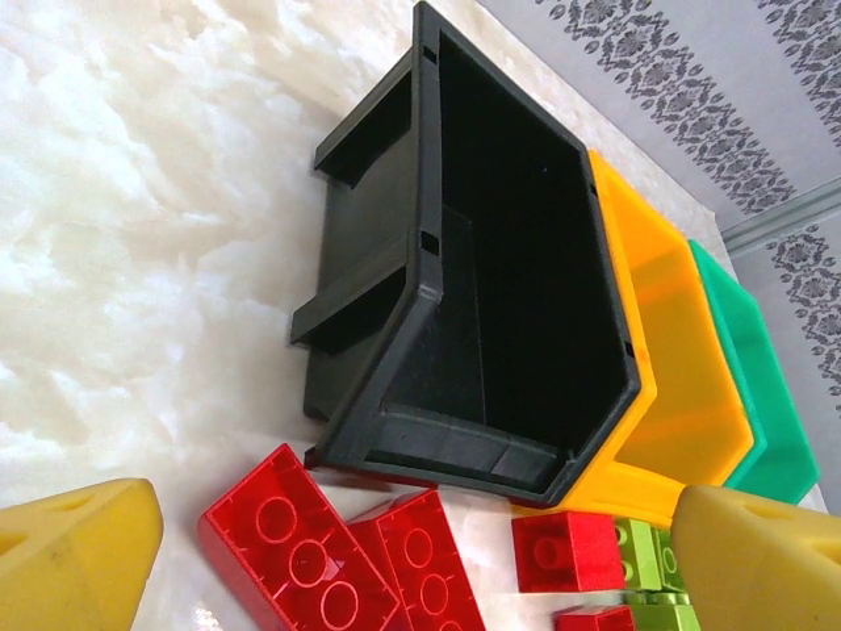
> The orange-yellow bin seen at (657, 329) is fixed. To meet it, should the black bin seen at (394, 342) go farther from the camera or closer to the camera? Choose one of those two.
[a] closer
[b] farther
[b] farther
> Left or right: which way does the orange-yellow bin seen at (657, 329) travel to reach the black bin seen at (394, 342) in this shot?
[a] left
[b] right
[a] left
